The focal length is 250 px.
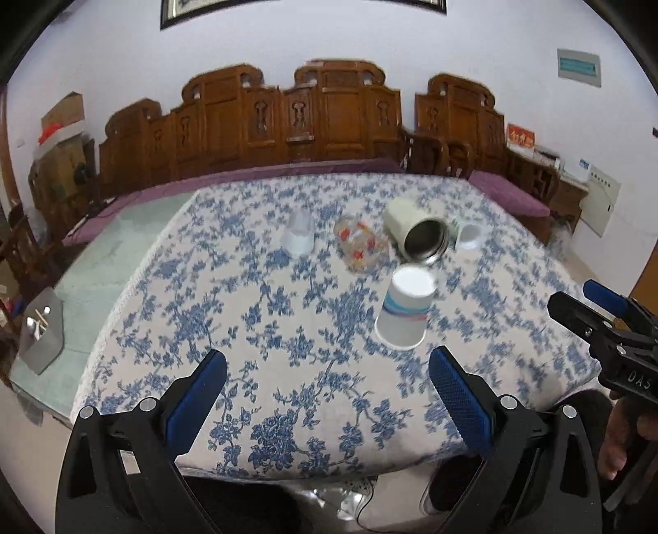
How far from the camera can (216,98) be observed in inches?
43.42

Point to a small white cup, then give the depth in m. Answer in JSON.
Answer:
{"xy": [469, 236], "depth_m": 0.450}

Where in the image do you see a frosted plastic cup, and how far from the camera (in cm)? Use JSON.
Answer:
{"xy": [298, 234], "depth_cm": 43.4}

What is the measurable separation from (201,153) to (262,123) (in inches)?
16.21

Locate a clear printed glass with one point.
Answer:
(360, 247)

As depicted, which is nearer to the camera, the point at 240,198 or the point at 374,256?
the point at 374,256

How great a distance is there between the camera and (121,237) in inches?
22.07

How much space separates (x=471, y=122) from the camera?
1228mm

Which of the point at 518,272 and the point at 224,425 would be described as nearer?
the point at 224,425

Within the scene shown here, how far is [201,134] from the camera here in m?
1.202

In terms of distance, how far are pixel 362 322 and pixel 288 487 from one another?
22.9cm

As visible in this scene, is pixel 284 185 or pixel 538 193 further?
pixel 538 193

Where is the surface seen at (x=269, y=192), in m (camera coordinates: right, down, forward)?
(-0.173, -0.253, 0.691)

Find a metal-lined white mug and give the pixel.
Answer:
[415, 234]

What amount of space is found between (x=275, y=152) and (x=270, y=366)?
1.338 m

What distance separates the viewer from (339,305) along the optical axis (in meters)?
0.358

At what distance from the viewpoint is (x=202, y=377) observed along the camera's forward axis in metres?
0.085

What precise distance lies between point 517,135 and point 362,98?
1.175 meters

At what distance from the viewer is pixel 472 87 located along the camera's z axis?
108.9 centimetres

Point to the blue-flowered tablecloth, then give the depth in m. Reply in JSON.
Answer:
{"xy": [288, 329], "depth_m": 0.326}

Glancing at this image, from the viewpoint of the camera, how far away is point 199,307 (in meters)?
0.354

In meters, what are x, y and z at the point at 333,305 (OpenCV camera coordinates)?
(0.007, 0.038, 0.358)
